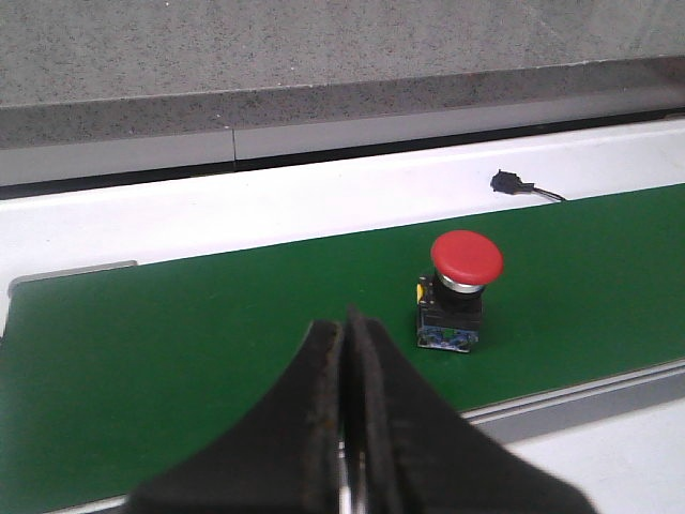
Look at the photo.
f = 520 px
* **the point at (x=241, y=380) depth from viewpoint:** 306 mm.
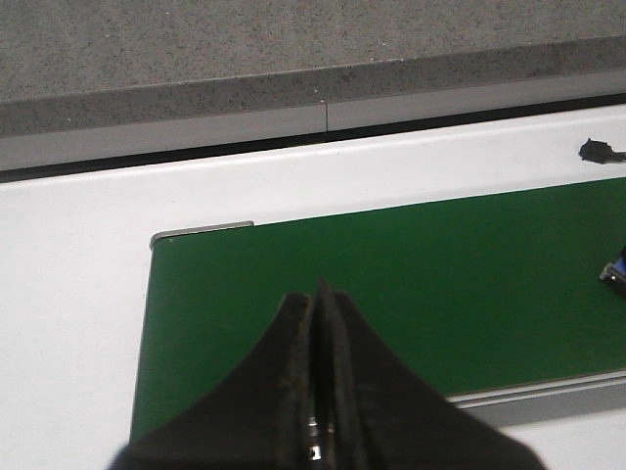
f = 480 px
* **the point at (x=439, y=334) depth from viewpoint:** 305 mm.
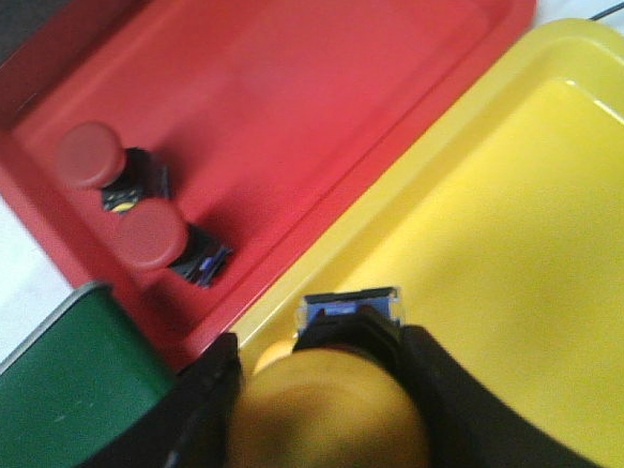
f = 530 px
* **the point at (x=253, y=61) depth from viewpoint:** 365 mm.
